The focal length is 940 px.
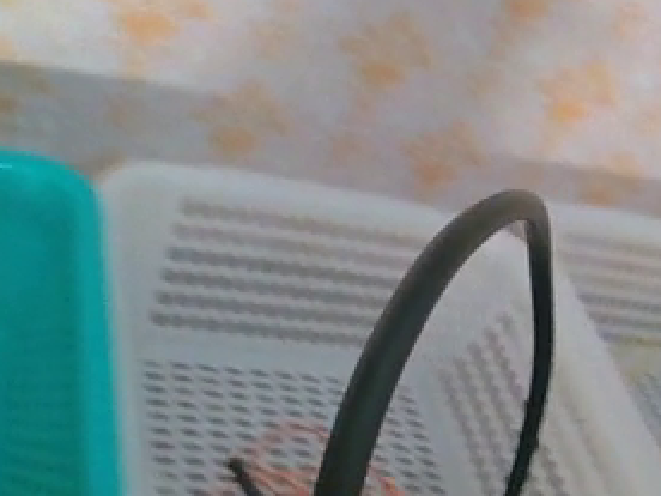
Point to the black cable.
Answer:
[379,374]

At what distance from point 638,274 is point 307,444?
0.283 meters

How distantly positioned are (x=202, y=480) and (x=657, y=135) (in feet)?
1.343

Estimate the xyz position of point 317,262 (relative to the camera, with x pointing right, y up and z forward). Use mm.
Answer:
(-8, -9, 538)

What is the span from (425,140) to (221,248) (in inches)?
6.81

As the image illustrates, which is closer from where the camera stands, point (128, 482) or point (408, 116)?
point (128, 482)

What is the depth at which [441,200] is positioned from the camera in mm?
660

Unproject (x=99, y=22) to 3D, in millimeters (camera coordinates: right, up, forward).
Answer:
(-121, 117, 501)

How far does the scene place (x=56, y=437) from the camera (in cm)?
36.5

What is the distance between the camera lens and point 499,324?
55.4 centimetres

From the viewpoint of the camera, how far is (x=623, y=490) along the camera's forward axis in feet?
1.478

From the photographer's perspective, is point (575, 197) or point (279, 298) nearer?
point (279, 298)

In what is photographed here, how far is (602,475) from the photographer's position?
464 mm

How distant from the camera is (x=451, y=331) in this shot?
1.889ft

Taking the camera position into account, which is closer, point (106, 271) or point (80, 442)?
point (80, 442)

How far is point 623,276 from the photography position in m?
0.658

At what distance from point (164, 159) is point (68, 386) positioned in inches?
8.93

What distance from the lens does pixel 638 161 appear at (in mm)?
690
